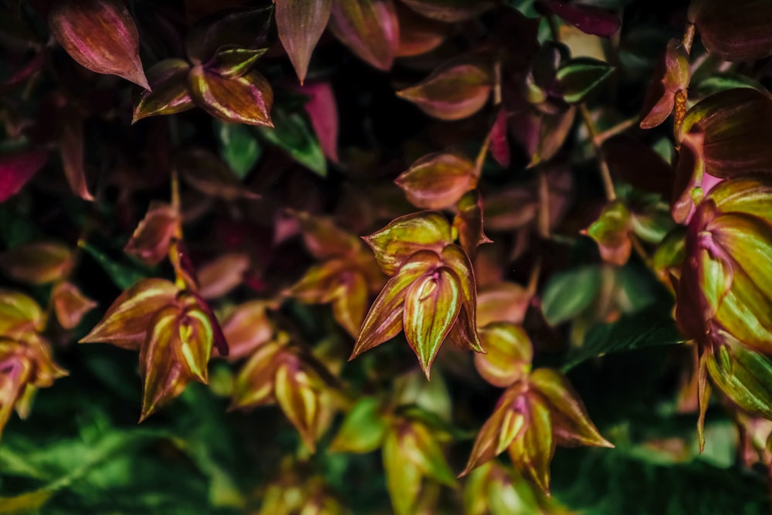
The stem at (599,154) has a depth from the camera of 0.409 metres.
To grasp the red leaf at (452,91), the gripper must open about 0.021 metres.
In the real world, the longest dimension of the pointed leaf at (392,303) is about 0.048 metres.
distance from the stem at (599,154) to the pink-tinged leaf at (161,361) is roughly 0.184 metres
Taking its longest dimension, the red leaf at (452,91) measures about 0.035 metres.
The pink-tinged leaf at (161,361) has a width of 0.016 metres.
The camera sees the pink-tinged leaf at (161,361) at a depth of 0.403 metres.
